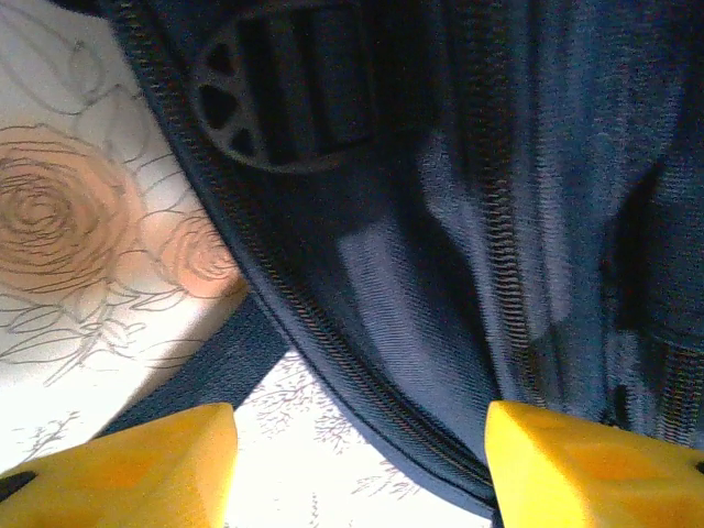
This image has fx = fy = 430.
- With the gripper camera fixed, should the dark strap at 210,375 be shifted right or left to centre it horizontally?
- Right.
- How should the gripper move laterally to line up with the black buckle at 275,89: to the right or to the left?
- Left.
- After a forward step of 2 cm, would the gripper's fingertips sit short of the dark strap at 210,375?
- Yep.
